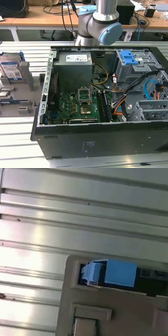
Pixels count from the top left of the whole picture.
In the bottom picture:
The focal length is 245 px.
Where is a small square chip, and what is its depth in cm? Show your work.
Pixel: (85, 331)
Endpoints: (73, 328), (96, 331)
Size in the image = √((96 - 73)² + (331 - 328)²) = 23 px
Physical size ≈ 3.3 cm
Depth = focal length · physical size / size in the image = 245 · 3.3 / 23 = 35.2 cm
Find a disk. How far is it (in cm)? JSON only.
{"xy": [146, 282], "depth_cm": 21.7}
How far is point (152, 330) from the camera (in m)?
0.365
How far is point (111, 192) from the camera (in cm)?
37.7
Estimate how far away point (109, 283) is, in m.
0.214
